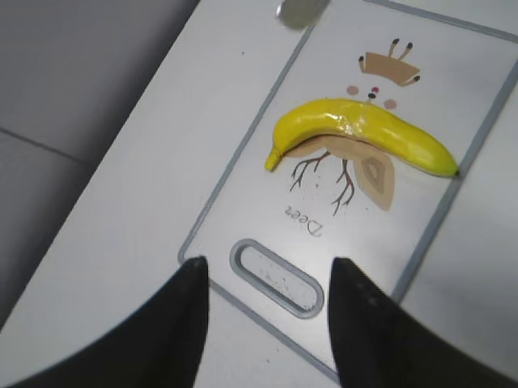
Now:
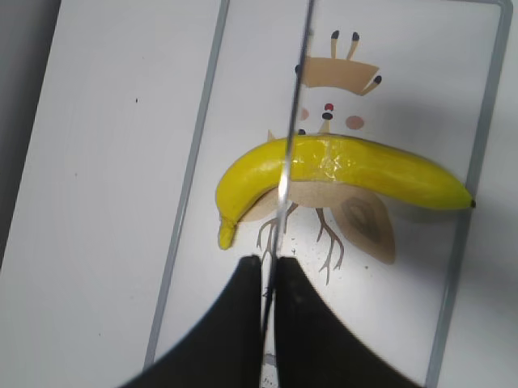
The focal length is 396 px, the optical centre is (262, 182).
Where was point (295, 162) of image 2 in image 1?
[336, 117]
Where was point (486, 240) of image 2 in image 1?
[463, 210]
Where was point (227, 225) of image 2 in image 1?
[275, 152]
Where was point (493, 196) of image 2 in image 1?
[478, 179]
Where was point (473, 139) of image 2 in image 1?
[474, 134]
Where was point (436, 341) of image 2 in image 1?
[403, 274]
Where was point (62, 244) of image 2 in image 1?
[152, 145]
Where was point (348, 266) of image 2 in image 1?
[353, 205]
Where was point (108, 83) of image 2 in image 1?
[224, 42]
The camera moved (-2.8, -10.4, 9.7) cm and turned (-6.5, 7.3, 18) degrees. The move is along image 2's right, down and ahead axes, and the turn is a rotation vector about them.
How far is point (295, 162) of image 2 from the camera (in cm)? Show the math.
Same point in image 1: (336, 117)
Lens distortion: small
Corrected for the turn = (336, 117) rotated by (6.5, -7.3, -18) degrees = (256, 59)
Disparity in y = 59 - 162 = -103 px
Pixels from centre = 59 - 182 = -123 px
Depth = (focal length * move down - pixels from centre * move ahead) / disparity = (396 * (-10.4) - (-123) * 9.7) / (-103) = (-4118.4 - (-1193.1)) / (-103) = -2925.3 / (-103) = 28.4 cm
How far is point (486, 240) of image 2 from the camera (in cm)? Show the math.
Same point in image 1: (463, 210)
Lens distortion: small
Corrected for the turn = (463, 210) rotated by (6.5, -7.3, -18) degrees = (397, 112)
Disparity in y = 112 - 240 = -128 px
Pixels from centre = 112 - 182 = -70 px
Depth = (focal length * move down - pixels from centre * move ahead) / disparity = (396 * (-10.4) - (-70) * 9.7) / (-128) = (-4118.4 - (-679)) / (-128) = -3439.4 / (-128) = 26.9 cm
